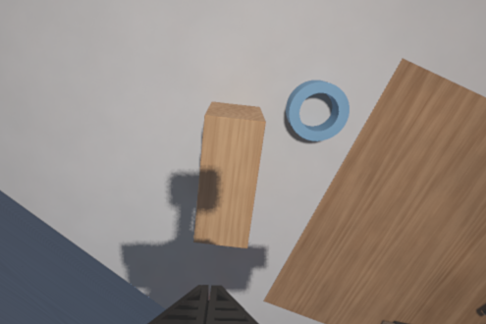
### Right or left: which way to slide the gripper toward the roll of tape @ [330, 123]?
right

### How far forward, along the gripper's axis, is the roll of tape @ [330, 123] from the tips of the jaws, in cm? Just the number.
16.4

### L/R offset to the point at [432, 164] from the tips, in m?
0.188 right

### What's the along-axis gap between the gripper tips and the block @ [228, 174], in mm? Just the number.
115

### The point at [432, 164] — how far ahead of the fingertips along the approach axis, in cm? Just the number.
17.8

